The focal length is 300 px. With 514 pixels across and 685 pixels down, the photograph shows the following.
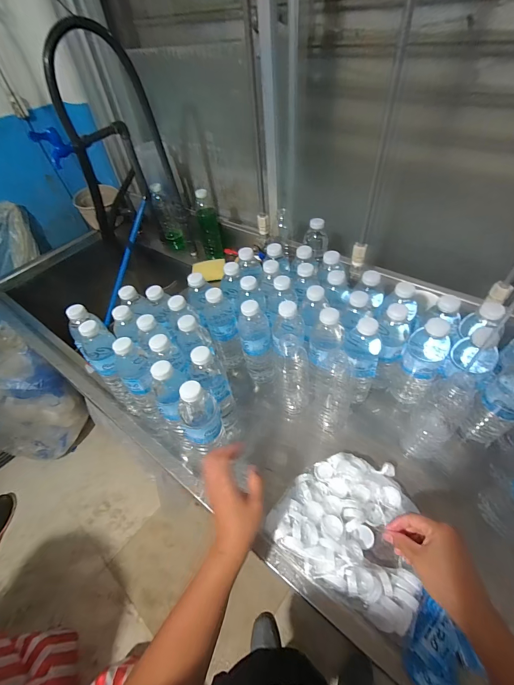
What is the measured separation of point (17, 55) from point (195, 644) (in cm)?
150.4

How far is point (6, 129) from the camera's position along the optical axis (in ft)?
3.410

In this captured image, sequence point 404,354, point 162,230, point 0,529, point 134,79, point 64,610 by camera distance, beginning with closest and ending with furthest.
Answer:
point 404,354 < point 134,79 < point 162,230 < point 64,610 < point 0,529

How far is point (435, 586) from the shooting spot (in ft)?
1.095

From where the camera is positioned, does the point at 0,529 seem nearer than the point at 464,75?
No

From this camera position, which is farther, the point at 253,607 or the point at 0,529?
the point at 0,529

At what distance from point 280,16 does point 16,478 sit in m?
1.876

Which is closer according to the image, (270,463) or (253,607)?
(270,463)

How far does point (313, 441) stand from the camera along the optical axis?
620mm

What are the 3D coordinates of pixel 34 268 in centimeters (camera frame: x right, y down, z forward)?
(-78.2, -26.0, 106.0)

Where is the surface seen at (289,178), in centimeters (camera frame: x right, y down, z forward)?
(8.6, -43.4, 79.9)

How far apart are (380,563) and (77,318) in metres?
0.647

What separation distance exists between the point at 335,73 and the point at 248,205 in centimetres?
39.6

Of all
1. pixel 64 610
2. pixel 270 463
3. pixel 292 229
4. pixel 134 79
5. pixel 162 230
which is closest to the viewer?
pixel 270 463

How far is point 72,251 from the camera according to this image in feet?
3.584

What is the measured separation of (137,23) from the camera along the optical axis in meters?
1.066

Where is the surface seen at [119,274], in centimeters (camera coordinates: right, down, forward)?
(-52.0, -25.6, 114.1)

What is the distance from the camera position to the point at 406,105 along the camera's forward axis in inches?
28.61

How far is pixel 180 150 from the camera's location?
1.041m

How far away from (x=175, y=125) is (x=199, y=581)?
1.197 m

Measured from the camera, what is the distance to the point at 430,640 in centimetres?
37.5

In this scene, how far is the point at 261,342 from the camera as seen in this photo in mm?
566

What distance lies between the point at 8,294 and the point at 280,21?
3.473ft
